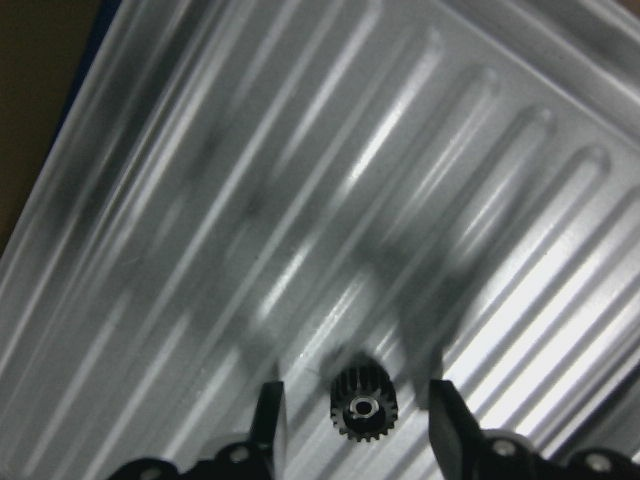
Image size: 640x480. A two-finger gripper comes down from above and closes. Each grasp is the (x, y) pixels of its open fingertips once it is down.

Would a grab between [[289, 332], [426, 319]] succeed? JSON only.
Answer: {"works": false, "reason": "misses"}

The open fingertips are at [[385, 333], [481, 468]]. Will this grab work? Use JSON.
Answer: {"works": false, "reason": "slips"}

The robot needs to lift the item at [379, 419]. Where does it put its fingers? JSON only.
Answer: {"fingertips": [[297, 397], [429, 389]]}

